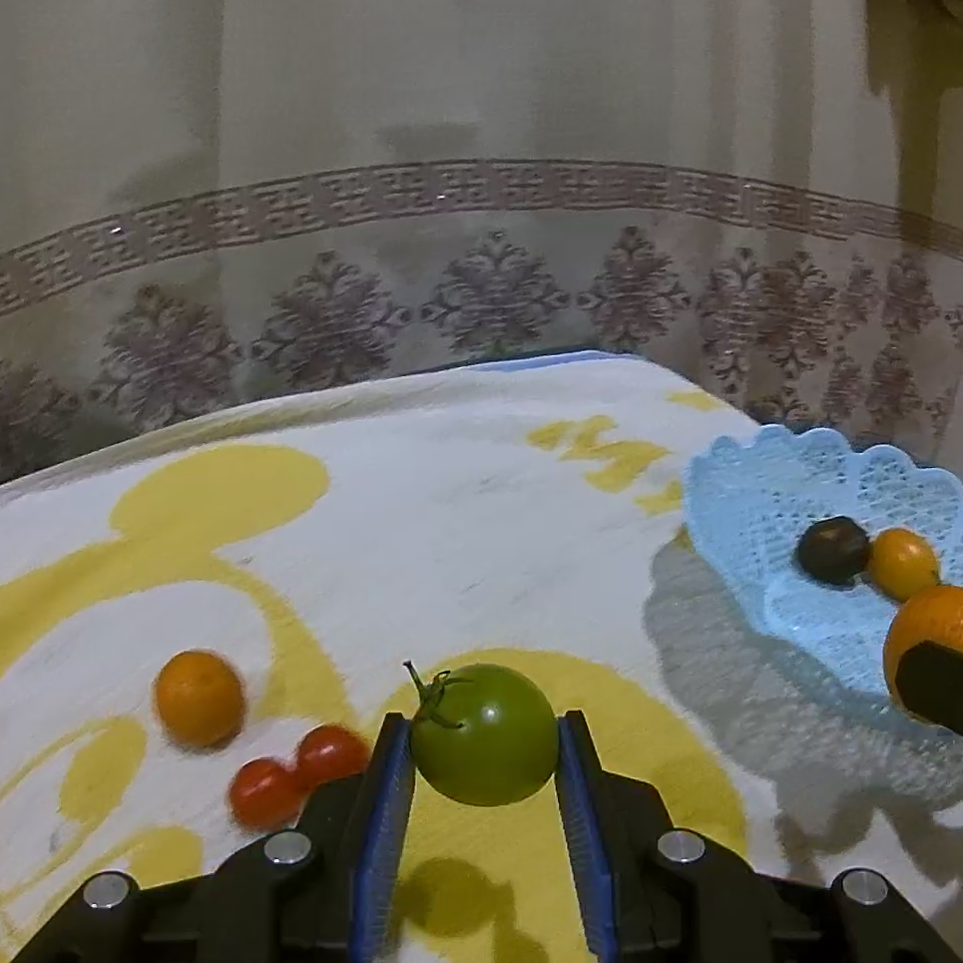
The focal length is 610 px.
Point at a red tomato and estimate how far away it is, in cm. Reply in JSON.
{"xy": [331, 750], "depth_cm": 20.7}
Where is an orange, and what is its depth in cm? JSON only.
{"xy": [199, 697], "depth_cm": 22.1}
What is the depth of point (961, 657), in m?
0.118
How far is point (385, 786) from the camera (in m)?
0.097
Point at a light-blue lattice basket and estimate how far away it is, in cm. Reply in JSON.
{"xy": [752, 498], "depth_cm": 30.7}
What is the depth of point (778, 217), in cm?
51.0
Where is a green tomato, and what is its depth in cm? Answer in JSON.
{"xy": [481, 723], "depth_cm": 11.1}
